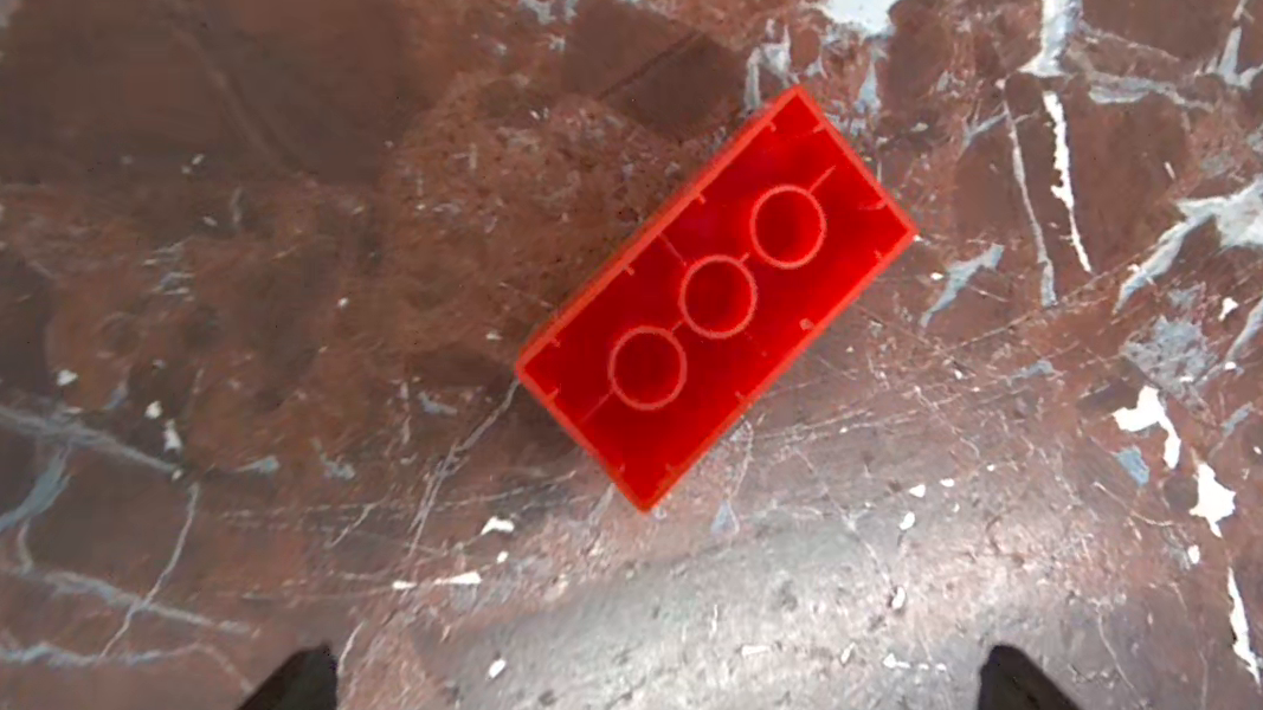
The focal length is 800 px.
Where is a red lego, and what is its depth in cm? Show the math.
Position in the image: (703, 309)
Endpoints: (577, 438), (857, 158)
Size in the image = sqrt((857 - 577)^2 + (438 - 158)^2) = 396 px
Actual size: about 6.3 cm
Distance from the camera = focal length * actual size / size in the image = 800 * 6.3 / 396 = 12.7 cm
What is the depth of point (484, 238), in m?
0.149
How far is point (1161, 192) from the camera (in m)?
0.164
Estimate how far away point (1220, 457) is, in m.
0.168
